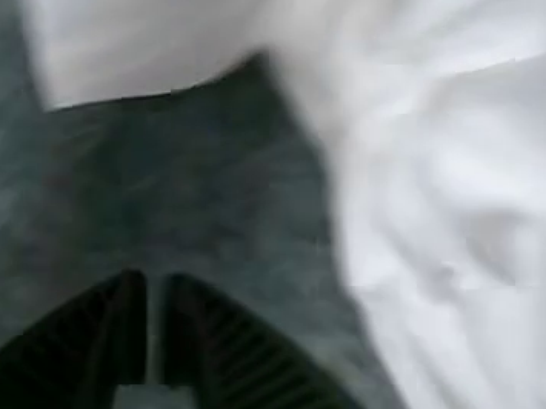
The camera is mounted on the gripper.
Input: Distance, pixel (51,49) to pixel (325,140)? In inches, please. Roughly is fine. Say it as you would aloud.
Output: Three inches
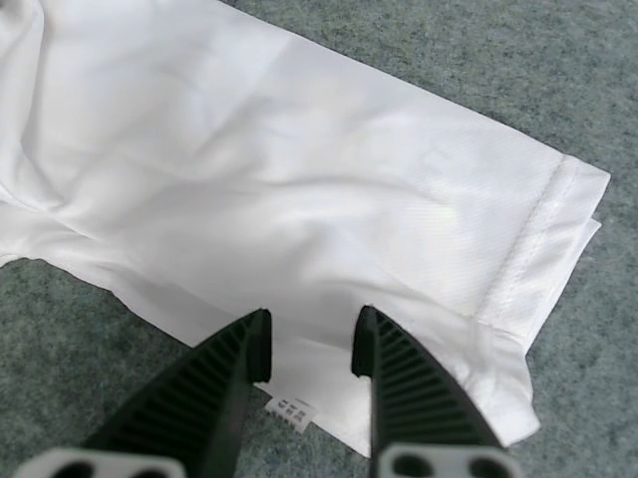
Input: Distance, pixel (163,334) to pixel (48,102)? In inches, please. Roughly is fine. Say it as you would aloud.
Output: Five inches
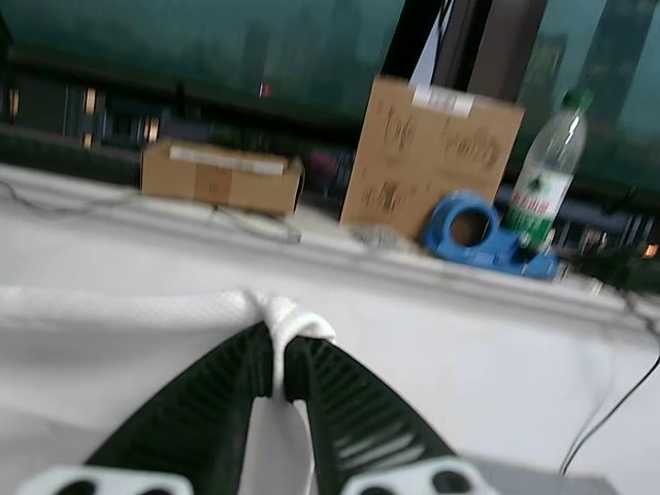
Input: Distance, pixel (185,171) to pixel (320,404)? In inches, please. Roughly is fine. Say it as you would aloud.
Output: Eighteen inches
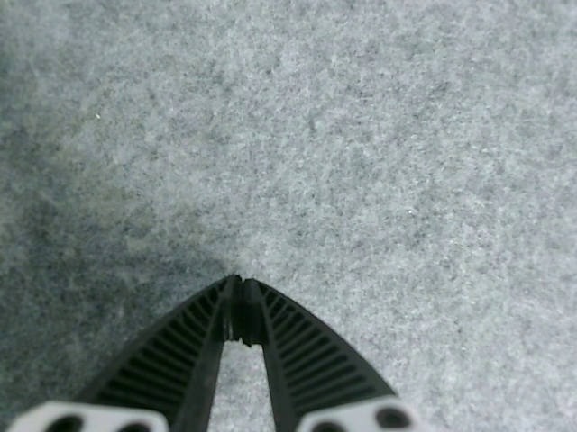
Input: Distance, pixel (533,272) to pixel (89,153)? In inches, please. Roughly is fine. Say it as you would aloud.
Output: Six inches
